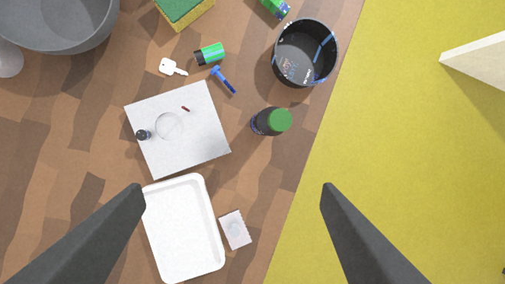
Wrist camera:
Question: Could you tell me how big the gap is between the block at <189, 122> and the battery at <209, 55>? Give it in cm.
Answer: 2.6 cm

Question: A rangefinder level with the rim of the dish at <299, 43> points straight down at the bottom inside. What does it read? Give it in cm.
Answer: 4.1 cm

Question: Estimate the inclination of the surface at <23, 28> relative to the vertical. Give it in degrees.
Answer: 37 deg

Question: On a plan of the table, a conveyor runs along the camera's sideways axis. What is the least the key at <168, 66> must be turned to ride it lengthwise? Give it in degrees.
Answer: 21 deg

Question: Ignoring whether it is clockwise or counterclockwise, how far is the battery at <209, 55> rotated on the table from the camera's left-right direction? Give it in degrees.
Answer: 21 deg

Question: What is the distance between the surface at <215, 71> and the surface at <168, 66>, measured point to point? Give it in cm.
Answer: 8.4 cm

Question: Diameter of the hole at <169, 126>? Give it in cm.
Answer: 5.0 cm

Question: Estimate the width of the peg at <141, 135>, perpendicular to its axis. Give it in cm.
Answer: 1.9 cm

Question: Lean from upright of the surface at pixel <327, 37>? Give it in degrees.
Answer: 4 deg

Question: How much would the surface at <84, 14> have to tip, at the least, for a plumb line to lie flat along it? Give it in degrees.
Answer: 90 deg

